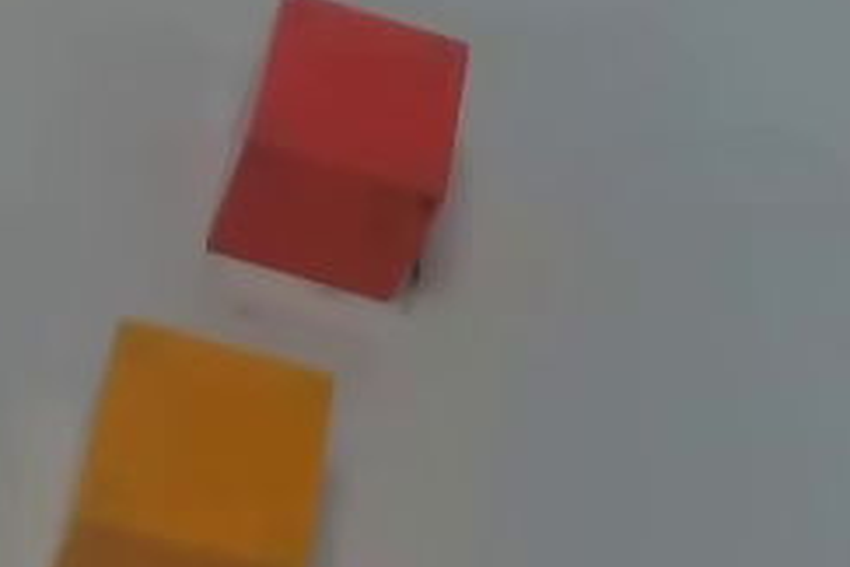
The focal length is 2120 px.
From this photo, how wide is the red block?
Answer:
0.040 m.
